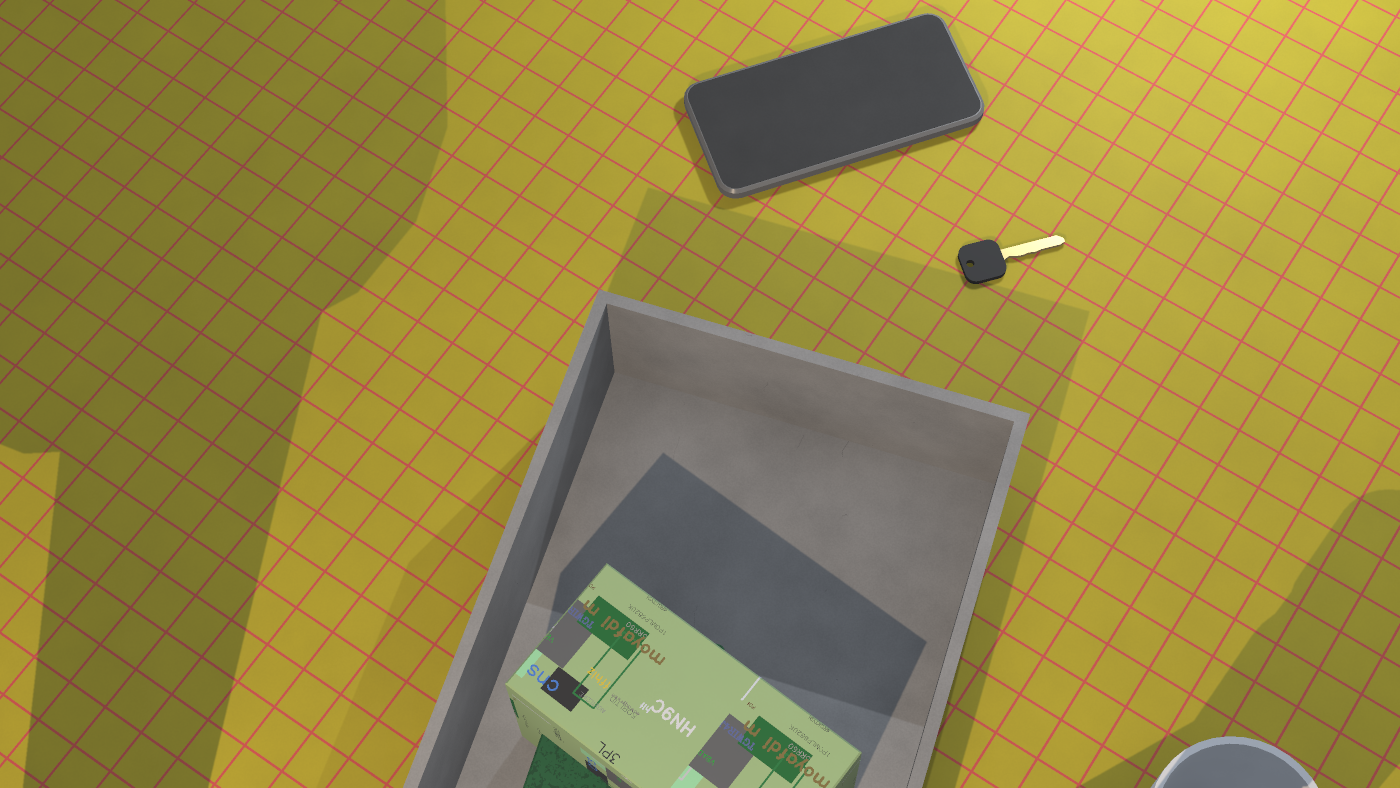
**Question:** Find out if the spot at pixel (1203, 410) is farther than 0.5 m from the camera
**Answer:** yes

**Question:** Please tell me the depth of the key near (995, 257) as seen from the camera. No need to be exact.
**Answer:** ~1.03 m

**Question:** Give the depth of the phone near (832, 105) relative to the camera. No need to be exact.
**Answer:** ~1.06 m

**Question:** How far does the camera sit from the spot at pixel (150, 425)? No need to be exact.
**Answer:** ~1.00 m

**Question:** How much larger is the depth of the spot at pixel (1349, 124) than that of the spot at pixel (464, 719)? No need to be exact.
**Answer:** ~0.16 m

